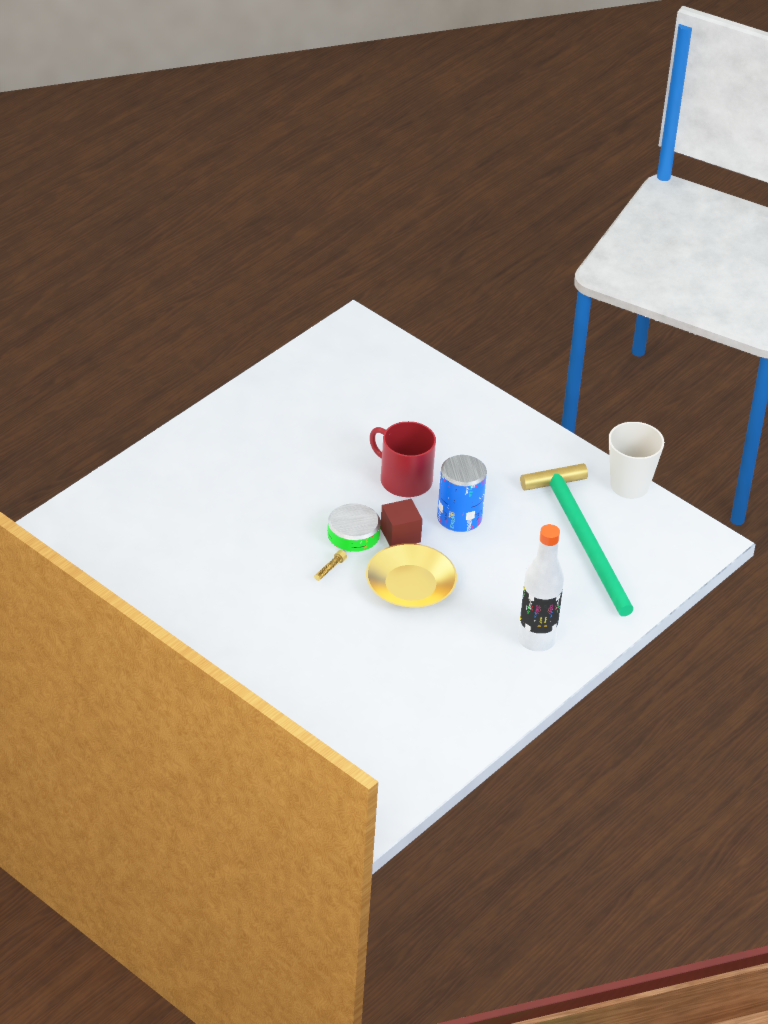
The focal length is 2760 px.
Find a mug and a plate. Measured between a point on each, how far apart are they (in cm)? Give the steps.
Mug: at (406, 457), depth ~ 446.7 cm
Plate: at (411, 575), depth ~ 438.8 cm
Difference across the image ~ 19.0 cm
Depth difference = 446.7 - 438.8 = 7.9 cm
Distance = sqrt(difference across the image**2 + depth difference**2) = sqrt(19.0**2 + 7.9**2) = 20.6 cm
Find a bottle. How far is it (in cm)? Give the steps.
Position in the image: (542, 594)
Edges: (524, 585), (562, 590)
Size in pixels = sqrt((562 - 524)**2 + (590 - 585)**2) = 38 px
Actual size ~ 5.8 cm
Depth = focal length * actual size / size in pixels = 2760 * 5.8 / 38 = 421.3 cm
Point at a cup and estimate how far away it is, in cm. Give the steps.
Position in the image: (633, 458)
Edges: (636, 422), (636, 497)
Size in pixels = 497 - 422 = 75 px
Actual size ~ 12.4 cm
Depth = focal length * actual size / size in pixels = 2760 * 12.4 / 75 = 456.3 cm
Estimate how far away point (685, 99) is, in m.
5.408
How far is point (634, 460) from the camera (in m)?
4.475
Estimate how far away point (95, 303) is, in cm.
589.6
